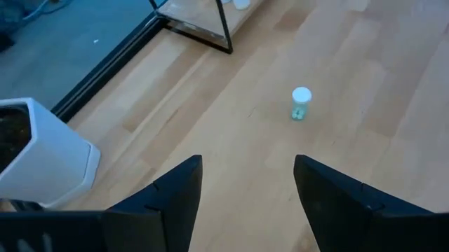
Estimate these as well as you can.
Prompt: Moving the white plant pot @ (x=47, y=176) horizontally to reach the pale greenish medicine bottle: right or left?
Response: right

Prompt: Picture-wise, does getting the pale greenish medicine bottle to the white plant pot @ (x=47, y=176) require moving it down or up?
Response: down

